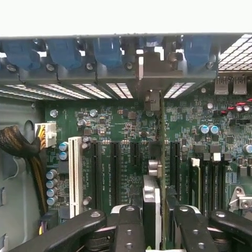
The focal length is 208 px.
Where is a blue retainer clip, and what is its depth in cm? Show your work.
Location: (105, 50)
Edge pixels: (94, 54), (120, 51)
Span in pixels = √((120 − 94)² + (54 − 51)²) = 26 px
Real span ≈ 1.2 cm
Depth = focal length × real span / span in pixels = 208 × 1.2 / 26 = 9.6 cm
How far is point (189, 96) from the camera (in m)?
0.213
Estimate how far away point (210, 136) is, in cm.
21.4
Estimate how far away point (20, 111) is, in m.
0.187
